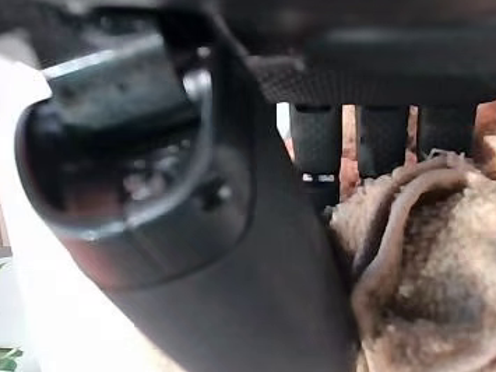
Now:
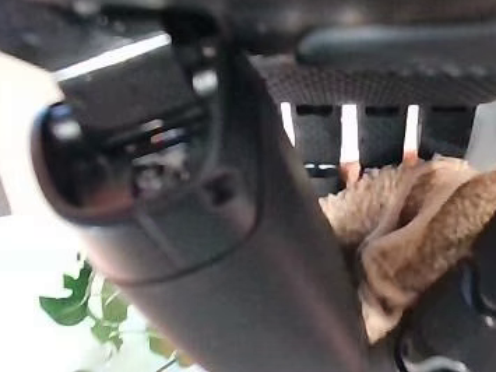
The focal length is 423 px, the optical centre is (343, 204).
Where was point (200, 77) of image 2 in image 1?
moved
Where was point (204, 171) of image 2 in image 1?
moved
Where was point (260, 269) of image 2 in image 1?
on the gripper
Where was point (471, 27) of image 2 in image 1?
on the gripper
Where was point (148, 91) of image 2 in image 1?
on the gripper
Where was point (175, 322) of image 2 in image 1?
on the gripper
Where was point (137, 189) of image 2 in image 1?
on the gripper
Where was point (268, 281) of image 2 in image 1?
on the gripper
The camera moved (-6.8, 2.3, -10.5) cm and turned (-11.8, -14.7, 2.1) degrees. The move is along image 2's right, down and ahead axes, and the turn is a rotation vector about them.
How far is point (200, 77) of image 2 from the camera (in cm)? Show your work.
In image 1: it moved, so can't triangulate
Estimated depth ~ 5.3 cm
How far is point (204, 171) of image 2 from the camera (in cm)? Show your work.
In image 1: it moved, so can't triangulate
Estimated depth ~ 5.3 cm
